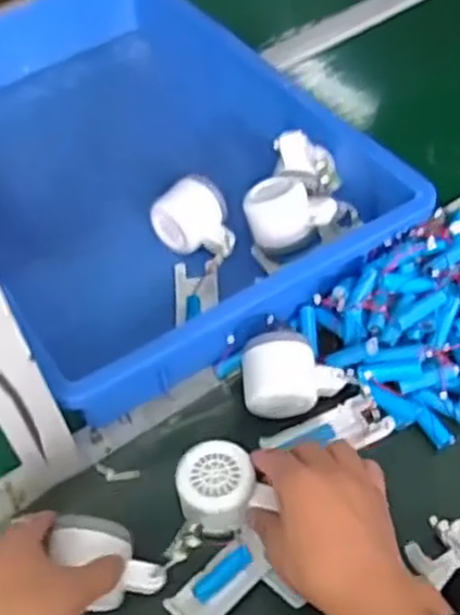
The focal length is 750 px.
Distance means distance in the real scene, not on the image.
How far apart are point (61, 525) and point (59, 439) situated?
0.06m

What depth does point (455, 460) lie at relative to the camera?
1.923 feet

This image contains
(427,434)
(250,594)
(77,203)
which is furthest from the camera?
(77,203)

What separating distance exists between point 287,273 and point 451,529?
0.27 meters

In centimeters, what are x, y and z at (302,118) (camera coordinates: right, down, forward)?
(7.4, -19.2, 79.3)

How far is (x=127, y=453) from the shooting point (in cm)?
60.6

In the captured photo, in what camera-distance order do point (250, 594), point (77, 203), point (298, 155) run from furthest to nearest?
1. point (77, 203)
2. point (298, 155)
3. point (250, 594)

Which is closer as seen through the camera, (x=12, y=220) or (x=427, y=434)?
(x=427, y=434)

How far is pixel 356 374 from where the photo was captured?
0.62m

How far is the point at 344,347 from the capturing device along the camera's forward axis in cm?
63.6

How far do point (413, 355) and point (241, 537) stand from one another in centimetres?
20.3

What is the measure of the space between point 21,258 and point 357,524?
446 mm

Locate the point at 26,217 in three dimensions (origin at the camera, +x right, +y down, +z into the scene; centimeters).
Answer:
(-21.2, -9.3, 80.1)

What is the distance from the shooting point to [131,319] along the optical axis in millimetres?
700

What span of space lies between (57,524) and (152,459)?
3.97 inches

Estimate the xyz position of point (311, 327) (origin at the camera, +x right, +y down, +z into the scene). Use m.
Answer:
(0.072, 0.018, 0.666)

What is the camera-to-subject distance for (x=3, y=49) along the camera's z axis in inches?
38.34

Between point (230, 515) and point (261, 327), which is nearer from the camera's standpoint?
point (230, 515)

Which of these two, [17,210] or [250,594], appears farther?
[17,210]

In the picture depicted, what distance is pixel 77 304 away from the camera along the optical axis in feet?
2.34

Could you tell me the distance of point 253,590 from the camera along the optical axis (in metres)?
0.52

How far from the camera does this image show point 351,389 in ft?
2.08

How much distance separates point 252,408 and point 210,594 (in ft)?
0.51
